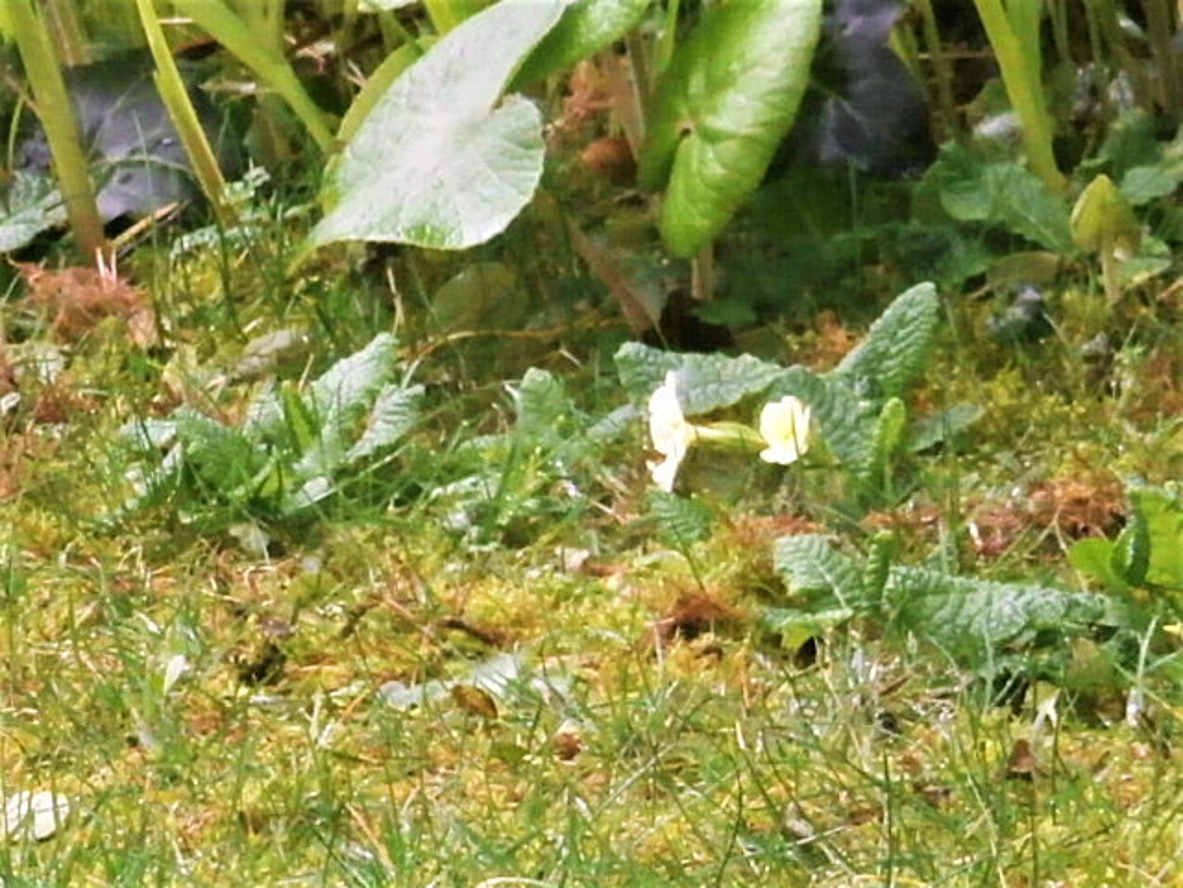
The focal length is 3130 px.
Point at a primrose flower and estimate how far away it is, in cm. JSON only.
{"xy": [668, 431], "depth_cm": 85.9}
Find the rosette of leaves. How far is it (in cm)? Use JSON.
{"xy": [930, 605], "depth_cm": 77.9}
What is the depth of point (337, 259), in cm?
105.5
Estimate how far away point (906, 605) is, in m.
0.780
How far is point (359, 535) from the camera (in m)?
0.880
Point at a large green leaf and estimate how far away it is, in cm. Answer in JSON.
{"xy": [986, 613], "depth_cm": 77.6}
